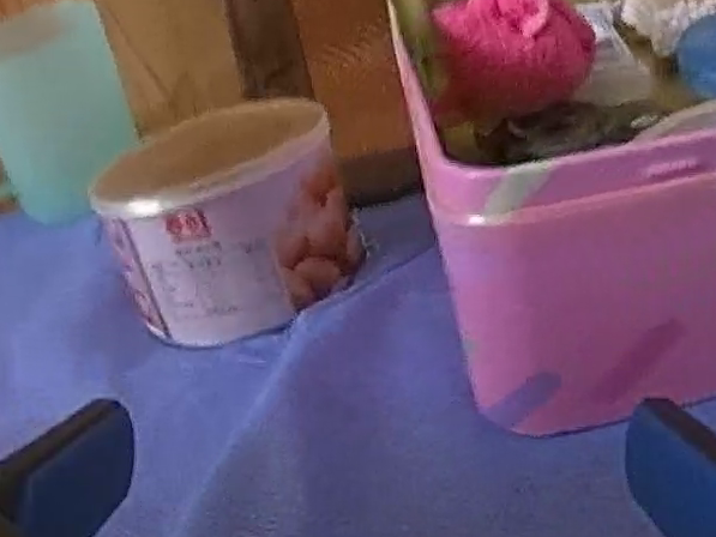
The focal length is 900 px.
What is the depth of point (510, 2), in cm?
31.2
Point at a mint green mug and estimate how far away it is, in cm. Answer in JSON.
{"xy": [37, 77], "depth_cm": 41.1}
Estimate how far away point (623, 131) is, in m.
0.31
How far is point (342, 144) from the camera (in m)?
0.45
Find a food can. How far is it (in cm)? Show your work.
Position in the image: (230, 228)
Edge pixels: (118, 259), (341, 190)
Span in the image = √((341 - 118)² + (259 - 190)²) = 233 px
Real span ≈ 7.5 cm
Distance = focal length × real span / span in the image = 900 × 7.5 / 233 = 29.0 cm
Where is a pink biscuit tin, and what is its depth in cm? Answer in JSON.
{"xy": [684, 266], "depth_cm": 18.2}
